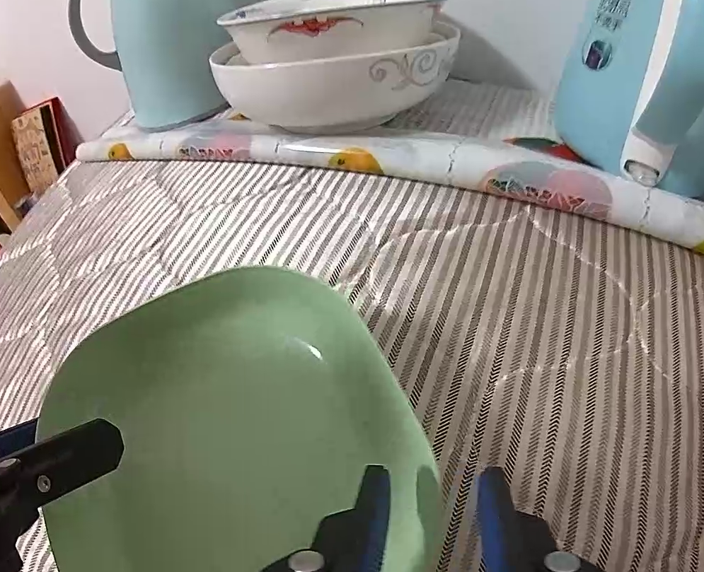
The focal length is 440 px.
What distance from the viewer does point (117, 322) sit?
0.513 ft

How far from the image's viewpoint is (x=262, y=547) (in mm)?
132

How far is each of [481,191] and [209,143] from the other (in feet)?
0.682

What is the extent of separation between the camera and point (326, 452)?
0.490 ft

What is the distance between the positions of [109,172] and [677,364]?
472 mm

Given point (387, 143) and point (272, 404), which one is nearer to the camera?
point (272, 404)

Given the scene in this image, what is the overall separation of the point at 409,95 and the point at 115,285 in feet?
0.755

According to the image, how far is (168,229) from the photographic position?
29.0 cm

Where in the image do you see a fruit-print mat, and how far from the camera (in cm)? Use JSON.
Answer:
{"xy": [426, 163], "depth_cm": 26.3}

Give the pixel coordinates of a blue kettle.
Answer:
(659, 43)

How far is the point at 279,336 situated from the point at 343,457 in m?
0.055

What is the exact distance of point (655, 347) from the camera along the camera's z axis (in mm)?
182

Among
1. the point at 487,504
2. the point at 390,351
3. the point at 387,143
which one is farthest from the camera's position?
the point at 387,143

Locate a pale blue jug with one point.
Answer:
[164, 22]

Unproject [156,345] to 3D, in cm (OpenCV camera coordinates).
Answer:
(-8.2, 2.1, 16.7)

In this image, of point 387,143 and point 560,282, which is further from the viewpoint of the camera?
point 387,143

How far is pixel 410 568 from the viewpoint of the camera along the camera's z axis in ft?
0.369

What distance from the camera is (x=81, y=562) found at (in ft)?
0.377

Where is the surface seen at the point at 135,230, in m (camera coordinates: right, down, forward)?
(-0.163, -0.048, 0.298)

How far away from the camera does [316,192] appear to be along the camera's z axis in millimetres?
288
